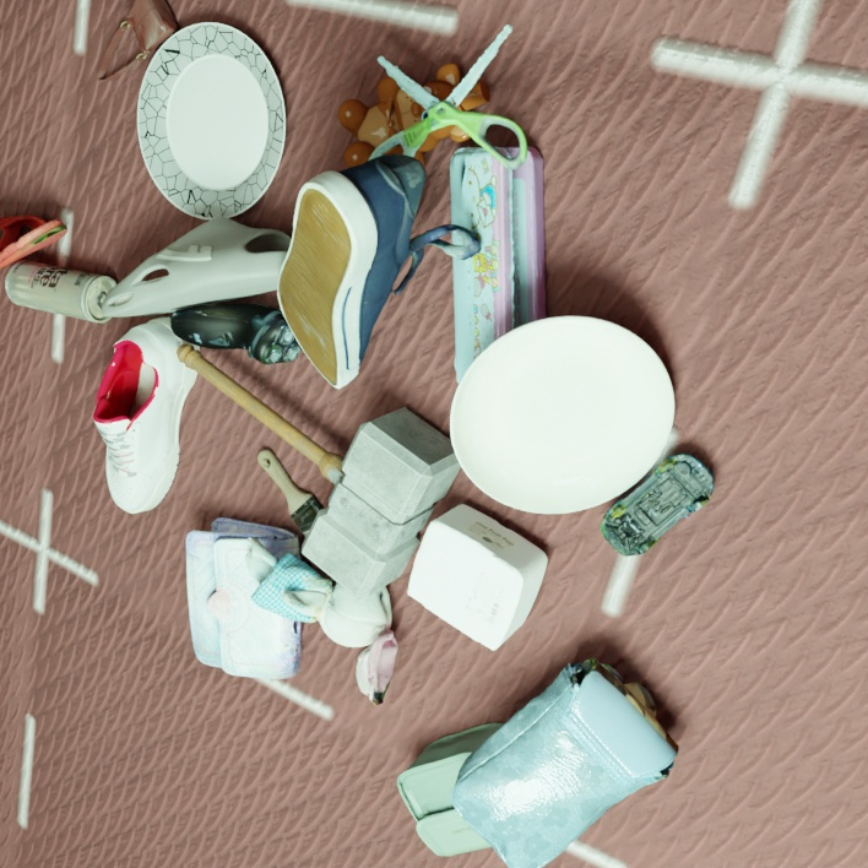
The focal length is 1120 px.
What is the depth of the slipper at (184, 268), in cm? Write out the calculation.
Edge pixels: (108, 291), (285, 256)
Actual size across the line of sight ≈ 18.1 cm
Apparent size = sqrt((285 - 108)^2 + (291 - 256)^2) = 180 px
Depth = focal length * actual size / apparent size = 1120 * 18.1 / 180 = 112.6 cm
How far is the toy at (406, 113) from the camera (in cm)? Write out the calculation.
Edge pixels: (337, 120), (489, 91)
Actual size across the line of sight ≈ 13.5 cm
Apparent size = sqrt((489 - 337)^2 + (120 - 91)^2) = 155 px
Depth = focal length * actual size / apparent size = 1120 * 13.5 / 155 = 97.5 cm
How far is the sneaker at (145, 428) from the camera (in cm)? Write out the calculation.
Edge pixels: (165, 317), (124, 512)
Actual size across the line of sight ≈ 21.8 cm
Apparent size = sqrt((165 - 124)^2 + (512 - 317)^2) = 199 px
Depth = focal length * actual size / apparent size = 1120 * 21.8 / 199 = 122.7 cm
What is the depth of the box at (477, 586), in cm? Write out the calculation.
Edge pixels: (420, 540), (532, 608)
Actual size across the line of sight ≈ 12.2 cm
Apparent size = sqrt((532 - 420)^2 + (608 - 540)^2) = 131 px
Depth = focal length * actual size / apparent size = 1120 * 12.2 / 131 = 104.3 cm
